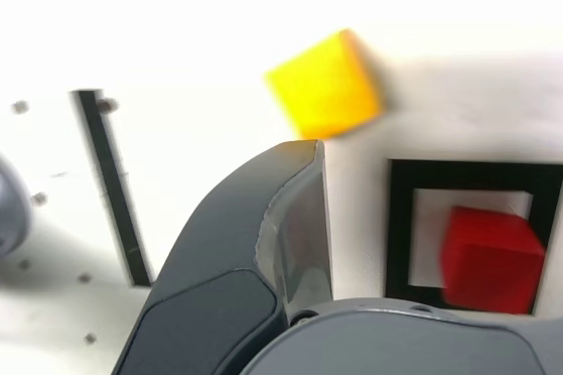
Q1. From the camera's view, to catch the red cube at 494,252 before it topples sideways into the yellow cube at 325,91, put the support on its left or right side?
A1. left

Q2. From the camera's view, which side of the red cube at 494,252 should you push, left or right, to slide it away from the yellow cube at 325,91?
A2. left

